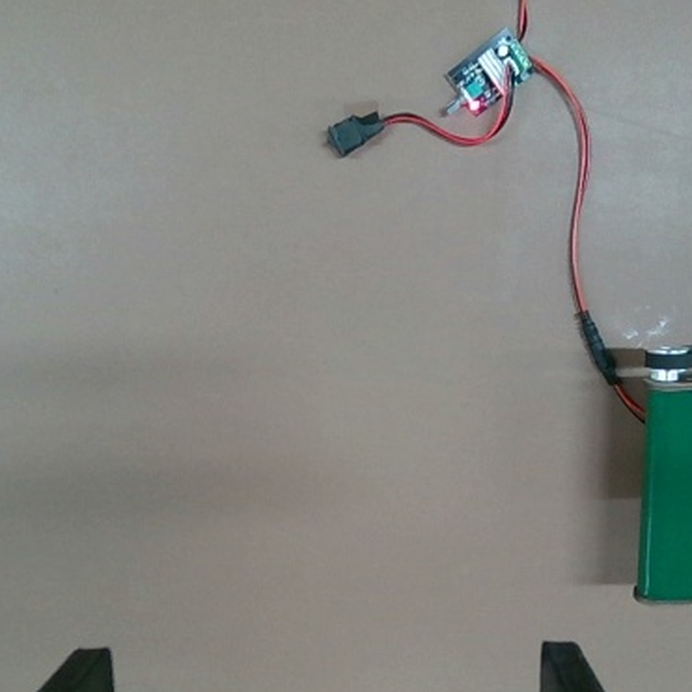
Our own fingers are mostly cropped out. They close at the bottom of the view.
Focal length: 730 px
The arm's lateral step to align the jaws with the small circuit board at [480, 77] is 0.08 meters to the right.
Depth-wise, along the approach, the small circuit board lies in front of the fingers by 0.35 meters.
Viewed through the wrist-mounted camera, the small circuit board is displaced vertically from the gripper's boresight by 0.24 meters up.
